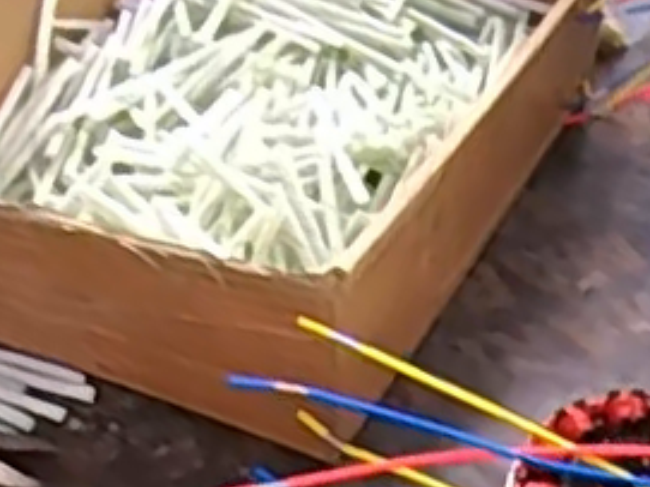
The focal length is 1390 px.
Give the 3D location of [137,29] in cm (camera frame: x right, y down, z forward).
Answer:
(-9.0, -10.4, 69.4)

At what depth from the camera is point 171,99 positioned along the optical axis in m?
0.650

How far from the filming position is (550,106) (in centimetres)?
68.1

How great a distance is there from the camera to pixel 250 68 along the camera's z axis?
0.651 m

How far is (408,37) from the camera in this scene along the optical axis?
694mm

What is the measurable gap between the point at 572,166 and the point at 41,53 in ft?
0.870

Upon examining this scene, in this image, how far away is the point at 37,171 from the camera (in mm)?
640

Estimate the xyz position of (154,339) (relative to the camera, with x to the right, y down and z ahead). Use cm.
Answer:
(-6.3, 3.6, 53.4)

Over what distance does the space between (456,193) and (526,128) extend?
3.63 inches

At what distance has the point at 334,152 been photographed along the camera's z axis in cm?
58.9

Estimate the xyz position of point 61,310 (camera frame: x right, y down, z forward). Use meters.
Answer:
(-0.101, 0.026, 0.554)

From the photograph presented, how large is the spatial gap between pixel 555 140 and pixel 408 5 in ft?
0.335

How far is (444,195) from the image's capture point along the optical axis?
549 mm

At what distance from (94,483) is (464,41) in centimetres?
29.8

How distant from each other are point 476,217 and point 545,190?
0.088 meters

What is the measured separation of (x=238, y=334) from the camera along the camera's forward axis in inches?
20.05

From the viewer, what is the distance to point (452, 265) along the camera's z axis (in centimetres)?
59.3
